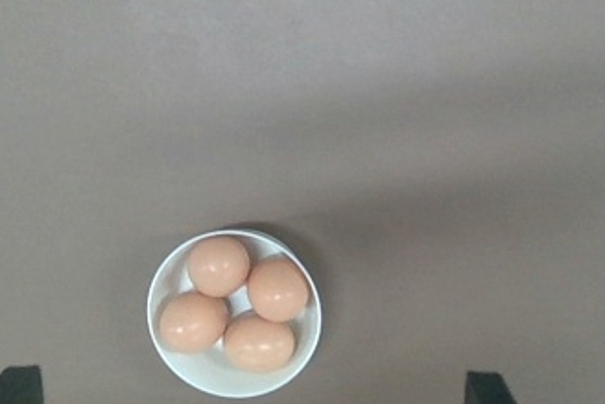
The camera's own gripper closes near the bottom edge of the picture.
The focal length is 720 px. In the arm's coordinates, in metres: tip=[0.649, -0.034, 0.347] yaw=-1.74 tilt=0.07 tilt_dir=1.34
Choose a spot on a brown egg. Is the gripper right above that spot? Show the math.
Brown egg: pixel (277, 286)
Going straight down, the gripper lands at: (325, 157)
Gap right in the picture ≈ -0.030 m
Gap up in the picture ≈ -0.079 m
Picture right, in the arm's axes = (cos(yaw), sin(yaw)) = (cos(-1.74), sin(-1.74)) = (-0.168, -0.986)
Picture up, in the arm's axes = (-sin(yaw), cos(yaw)) = (0.986, -0.168)
Move = gap right · picture right + gap up · picture up = -0.030 · (-0.168, -0.986) + (-0.079) · (0.986, -0.168) = (-0.073, 0.043) m
New position = tip + move = (0.649, -0.034) + (-0.073, 0.043) = (0.576, 0.009) m
Length of the move = √((-0.073)² + 0.043²) = 0.085 m
Lined up (within 0.02 m)? 0.085 ≥ 0.02, so no
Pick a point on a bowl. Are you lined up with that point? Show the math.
Bowl: pixel (207, 373)
Going straight down, the gripper lands at: (325, 157)
Gap right in the picture ≈ -0.082 m
Gap up in the picture ≈ -0.149 m
Picture right, in the arm's axes = (cos(yaw), sin(yaw)) = (cos(-1.74), sin(-1.74)) = (-0.168, -0.986)
Picture up, in the arm's axes = (-sin(yaw), cos(yaw)) = (0.986, -0.168)
Move = gap right · picture right + gap up · picture up = -0.082 · (-0.168, -0.986) + (-0.149) · (0.986, -0.168) = (-0.133, 0.106) m
New position = tip + move = (0.649, -0.034) + (-0.133, 0.106) = (0.516, 0.072) m
Length of the move = √((-0.133)² + 0.106²) = 0.170 m
Lined up (within 0.02 m)? 0.170 ≥ 0.02, so no
